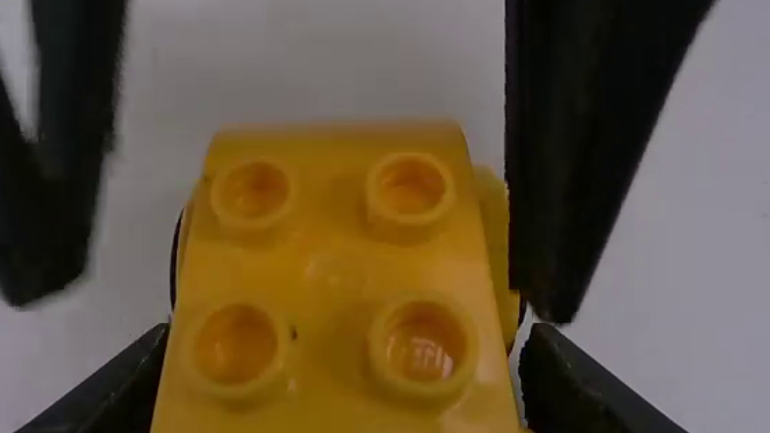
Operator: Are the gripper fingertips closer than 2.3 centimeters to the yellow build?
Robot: No.
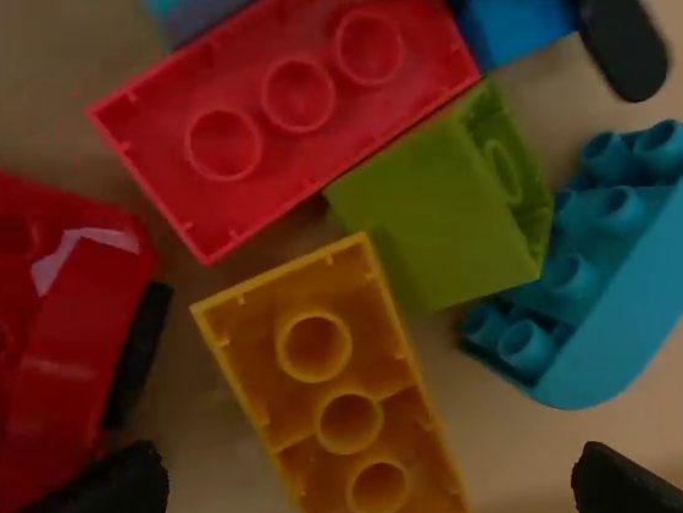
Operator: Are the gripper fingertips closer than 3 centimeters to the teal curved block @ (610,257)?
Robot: No.
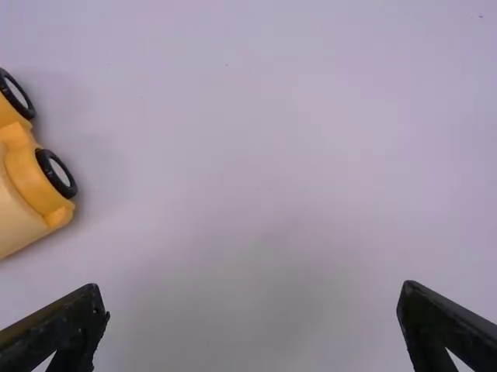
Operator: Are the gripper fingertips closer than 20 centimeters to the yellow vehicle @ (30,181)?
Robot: Yes.
